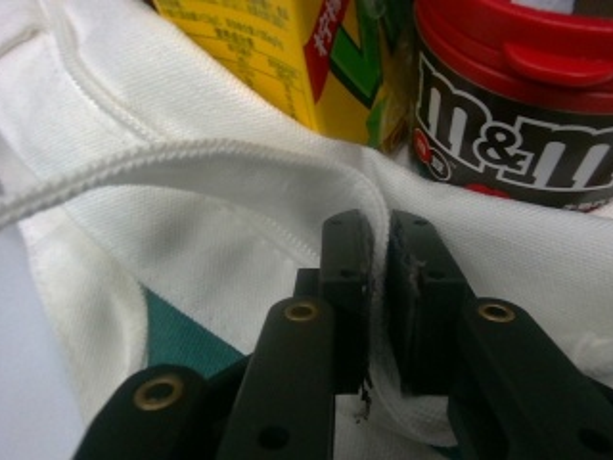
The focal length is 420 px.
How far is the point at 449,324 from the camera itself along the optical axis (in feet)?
0.226

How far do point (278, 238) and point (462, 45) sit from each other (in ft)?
0.181

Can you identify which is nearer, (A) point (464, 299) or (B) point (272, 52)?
(A) point (464, 299)

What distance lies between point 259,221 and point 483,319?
0.171 feet

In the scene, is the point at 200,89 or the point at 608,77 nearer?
the point at 608,77

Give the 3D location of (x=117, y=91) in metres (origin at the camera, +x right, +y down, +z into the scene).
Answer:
(-0.040, -0.030, 0.091)

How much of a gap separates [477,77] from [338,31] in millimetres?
30

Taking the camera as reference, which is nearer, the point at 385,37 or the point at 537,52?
the point at 537,52

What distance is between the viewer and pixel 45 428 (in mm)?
119

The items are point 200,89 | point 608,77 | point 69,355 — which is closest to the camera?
point 608,77

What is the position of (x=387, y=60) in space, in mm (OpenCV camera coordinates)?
(20, -42, 102)

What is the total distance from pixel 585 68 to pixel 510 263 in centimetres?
3.8

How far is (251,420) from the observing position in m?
0.050

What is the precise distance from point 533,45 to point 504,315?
4.4 cm

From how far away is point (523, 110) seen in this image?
0.074 meters

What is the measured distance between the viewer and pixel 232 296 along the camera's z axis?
95mm

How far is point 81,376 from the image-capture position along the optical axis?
10.3 centimetres

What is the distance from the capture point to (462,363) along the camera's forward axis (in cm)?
6.8

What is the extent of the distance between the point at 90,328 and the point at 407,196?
8.1 cm

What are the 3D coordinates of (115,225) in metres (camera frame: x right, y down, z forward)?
(-0.041, -0.001, 0.093)

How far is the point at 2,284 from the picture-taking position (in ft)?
0.487

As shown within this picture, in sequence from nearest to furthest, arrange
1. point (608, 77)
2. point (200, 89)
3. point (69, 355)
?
1. point (608, 77)
2. point (200, 89)
3. point (69, 355)

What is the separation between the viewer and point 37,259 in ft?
0.402
